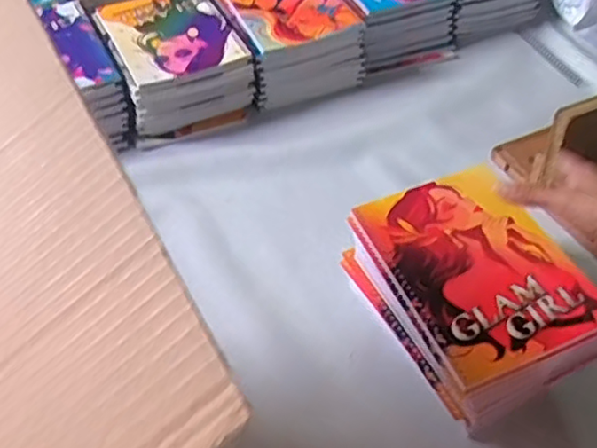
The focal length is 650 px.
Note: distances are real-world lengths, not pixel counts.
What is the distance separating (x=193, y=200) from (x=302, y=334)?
21.6cm

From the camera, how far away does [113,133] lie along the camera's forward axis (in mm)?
817

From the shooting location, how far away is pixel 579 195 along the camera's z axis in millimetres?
498

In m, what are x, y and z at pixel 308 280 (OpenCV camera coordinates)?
(0.010, 0.059, 0.680)

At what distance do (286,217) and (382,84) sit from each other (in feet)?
0.916

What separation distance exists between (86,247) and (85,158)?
0.045 meters

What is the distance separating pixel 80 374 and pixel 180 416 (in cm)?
4.8

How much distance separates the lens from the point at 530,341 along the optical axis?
49.7cm

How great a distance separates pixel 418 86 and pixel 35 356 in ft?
2.386

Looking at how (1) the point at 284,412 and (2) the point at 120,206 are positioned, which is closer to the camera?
(2) the point at 120,206

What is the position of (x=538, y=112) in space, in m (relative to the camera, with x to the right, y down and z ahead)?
(0.331, -0.154, 0.888)

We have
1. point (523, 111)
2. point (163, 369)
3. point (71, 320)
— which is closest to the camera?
point (163, 369)

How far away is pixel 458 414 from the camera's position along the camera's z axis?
0.522m

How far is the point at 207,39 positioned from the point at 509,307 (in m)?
0.518

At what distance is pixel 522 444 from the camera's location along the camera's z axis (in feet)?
1.813

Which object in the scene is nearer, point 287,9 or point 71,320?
point 71,320

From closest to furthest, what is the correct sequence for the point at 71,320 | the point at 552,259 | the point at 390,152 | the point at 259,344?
1. the point at 71,320
2. the point at 552,259
3. the point at 259,344
4. the point at 390,152

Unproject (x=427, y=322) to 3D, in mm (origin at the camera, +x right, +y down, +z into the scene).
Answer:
(102, 78, 513)

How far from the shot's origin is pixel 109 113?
810 millimetres

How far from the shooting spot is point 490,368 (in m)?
0.486

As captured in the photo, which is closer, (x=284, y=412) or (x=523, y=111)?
(x=284, y=412)

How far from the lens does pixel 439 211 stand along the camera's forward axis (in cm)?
59.1

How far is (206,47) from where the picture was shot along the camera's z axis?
817 millimetres
